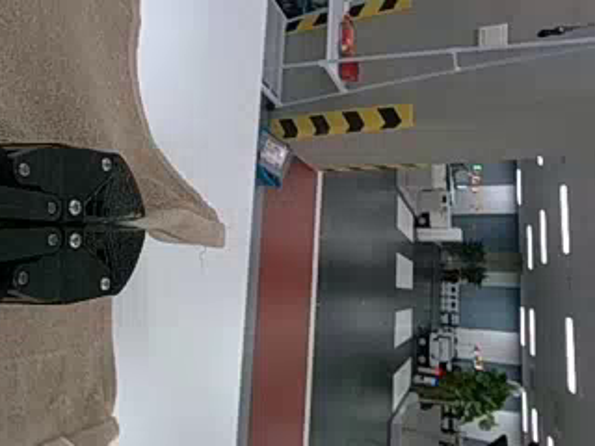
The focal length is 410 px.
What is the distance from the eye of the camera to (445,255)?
12508 mm

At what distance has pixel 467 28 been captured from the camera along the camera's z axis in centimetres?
198.5

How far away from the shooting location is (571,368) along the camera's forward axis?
6720 mm

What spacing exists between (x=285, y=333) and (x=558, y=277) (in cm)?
694.9

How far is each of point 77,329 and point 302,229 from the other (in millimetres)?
2698

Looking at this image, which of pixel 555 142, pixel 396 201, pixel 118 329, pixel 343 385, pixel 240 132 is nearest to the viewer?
pixel 118 329

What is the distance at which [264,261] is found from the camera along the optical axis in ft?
8.105

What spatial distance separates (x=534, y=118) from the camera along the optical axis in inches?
77.08

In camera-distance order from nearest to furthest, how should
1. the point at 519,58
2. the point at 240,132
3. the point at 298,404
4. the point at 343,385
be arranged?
the point at 240,132 < the point at 519,58 < the point at 298,404 < the point at 343,385

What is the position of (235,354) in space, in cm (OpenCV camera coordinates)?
(-7.2, 15.1, 46.3)

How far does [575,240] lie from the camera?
6728mm

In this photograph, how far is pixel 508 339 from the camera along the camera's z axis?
39.720 feet

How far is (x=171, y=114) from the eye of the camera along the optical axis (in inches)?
14.46

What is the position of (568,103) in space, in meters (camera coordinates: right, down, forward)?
(1.181, -0.525, 1.800)

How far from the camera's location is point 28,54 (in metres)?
0.231

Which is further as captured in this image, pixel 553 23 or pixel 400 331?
pixel 400 331

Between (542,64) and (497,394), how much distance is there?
7840 mm

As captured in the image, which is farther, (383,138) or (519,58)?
(383,138)

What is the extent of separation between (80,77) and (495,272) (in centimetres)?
1379.9

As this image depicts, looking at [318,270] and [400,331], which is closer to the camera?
[318,270]

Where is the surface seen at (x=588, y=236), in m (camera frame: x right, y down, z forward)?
(4.241, 0.205, 6.027)

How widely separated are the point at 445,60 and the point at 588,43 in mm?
586

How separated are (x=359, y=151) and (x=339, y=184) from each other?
48.48 inches
